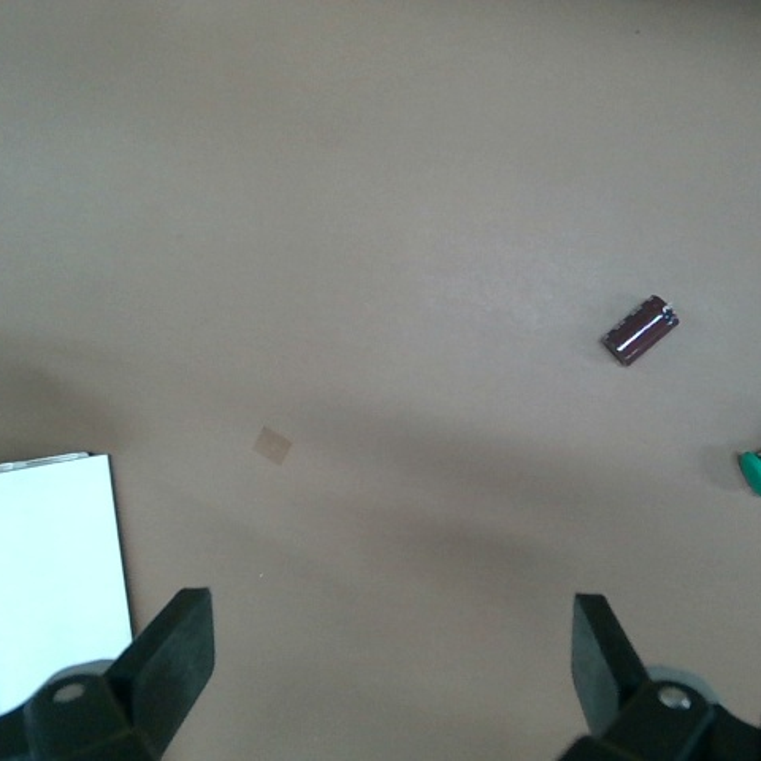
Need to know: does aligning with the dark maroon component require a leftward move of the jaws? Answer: no
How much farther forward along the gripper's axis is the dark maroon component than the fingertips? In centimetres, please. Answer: 30.5 cm
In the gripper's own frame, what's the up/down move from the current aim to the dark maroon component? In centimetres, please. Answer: 5.9 cm up
